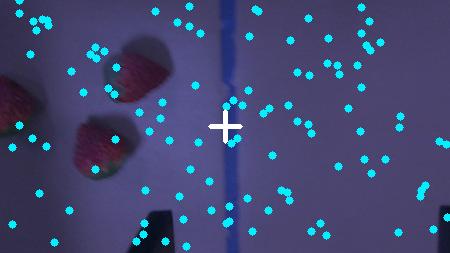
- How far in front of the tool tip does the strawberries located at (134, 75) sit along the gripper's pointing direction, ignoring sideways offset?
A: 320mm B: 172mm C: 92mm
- C
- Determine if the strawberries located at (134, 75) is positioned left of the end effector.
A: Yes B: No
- A
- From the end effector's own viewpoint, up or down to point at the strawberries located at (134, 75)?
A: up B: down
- A
